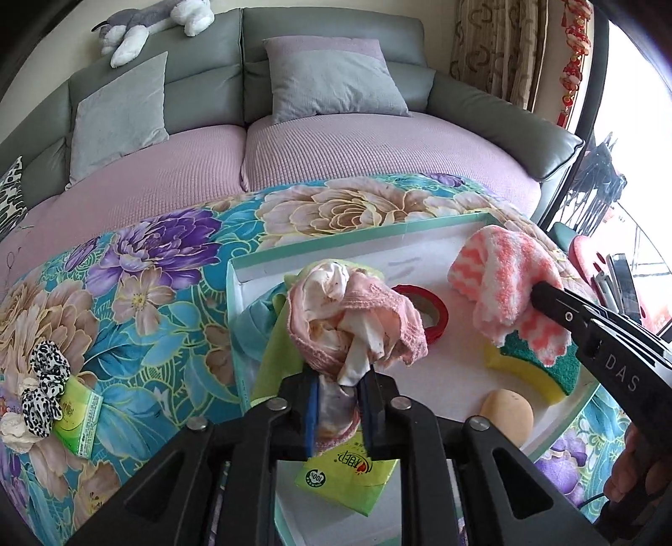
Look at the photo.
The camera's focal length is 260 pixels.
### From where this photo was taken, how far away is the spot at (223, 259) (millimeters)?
Roughly 243 millimeters from the viewpoint.

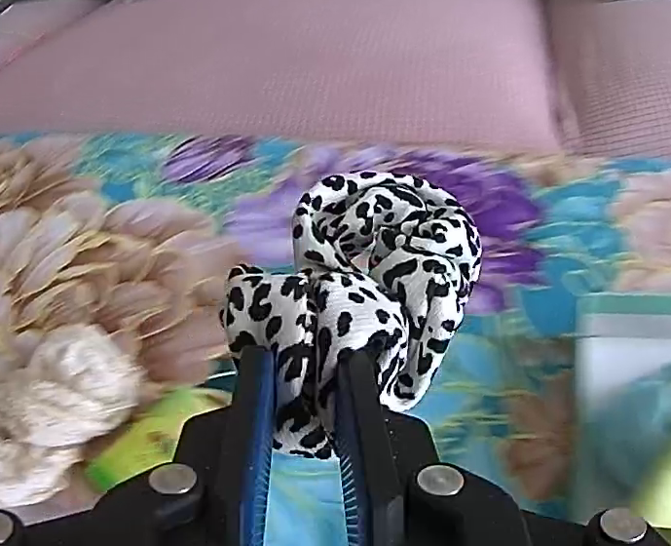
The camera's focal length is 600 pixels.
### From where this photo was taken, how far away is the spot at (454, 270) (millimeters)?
Roughly 145 millimeters from the viewpoint.

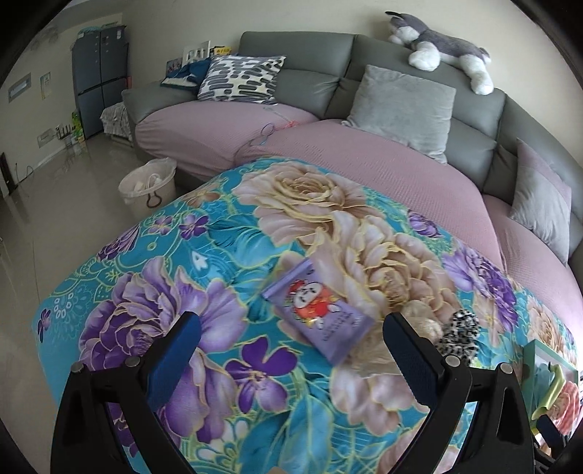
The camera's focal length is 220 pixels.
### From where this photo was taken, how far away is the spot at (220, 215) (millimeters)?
Roughly 303 millimeters from the viewpoint.

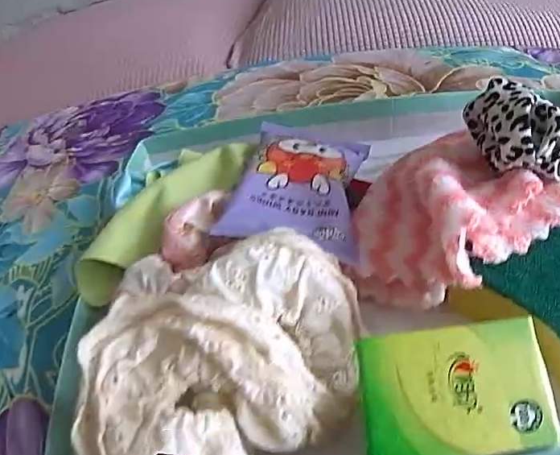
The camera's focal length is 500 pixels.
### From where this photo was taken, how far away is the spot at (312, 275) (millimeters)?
Roughly 181 millimeters from the viewpoint.

